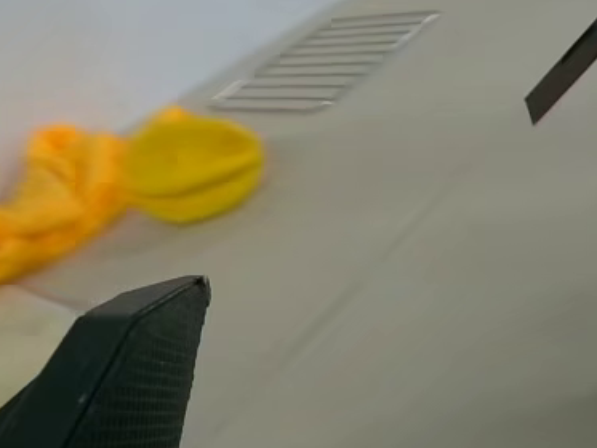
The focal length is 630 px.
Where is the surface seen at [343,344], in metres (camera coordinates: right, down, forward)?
(0.022, 0.058, 0.302)

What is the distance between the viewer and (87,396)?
65mm

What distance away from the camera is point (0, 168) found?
56.5cm

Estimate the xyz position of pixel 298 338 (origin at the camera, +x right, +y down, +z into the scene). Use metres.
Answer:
(0.000, 0.058, 0.321)

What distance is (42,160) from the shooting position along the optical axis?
504 mm

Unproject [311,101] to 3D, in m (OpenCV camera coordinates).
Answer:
(0.013, -0.110, 0.582)

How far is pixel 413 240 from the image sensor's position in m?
0.358

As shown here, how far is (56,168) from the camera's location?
0.498 metres

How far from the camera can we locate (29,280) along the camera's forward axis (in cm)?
48.5

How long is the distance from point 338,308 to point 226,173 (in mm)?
165

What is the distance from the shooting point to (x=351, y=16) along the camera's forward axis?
79.3cm

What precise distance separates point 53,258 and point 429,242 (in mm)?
283

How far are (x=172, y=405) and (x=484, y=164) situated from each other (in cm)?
35.1

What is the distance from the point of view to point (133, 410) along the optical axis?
0.073 metres

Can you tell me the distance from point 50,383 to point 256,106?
1.880 ft

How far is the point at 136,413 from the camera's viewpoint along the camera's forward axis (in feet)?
0.241
